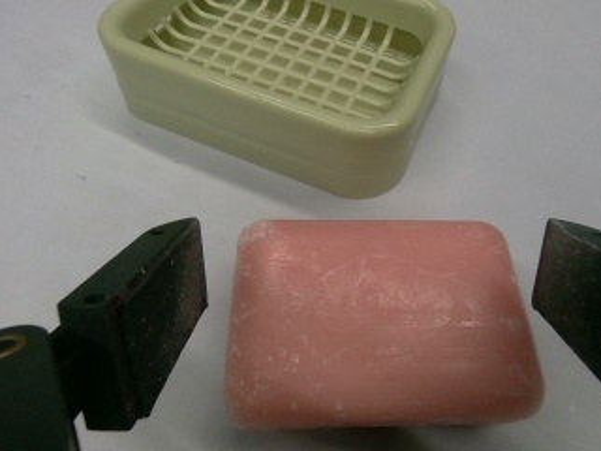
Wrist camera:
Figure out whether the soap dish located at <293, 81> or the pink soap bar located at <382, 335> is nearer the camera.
The pink soap bar.
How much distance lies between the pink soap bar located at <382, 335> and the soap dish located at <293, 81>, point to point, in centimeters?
Around 10.9 centimeters.
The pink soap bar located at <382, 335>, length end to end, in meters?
0.073 meters, roughly.
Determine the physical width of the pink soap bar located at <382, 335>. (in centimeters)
Somewhere near 5.1 centimeters.
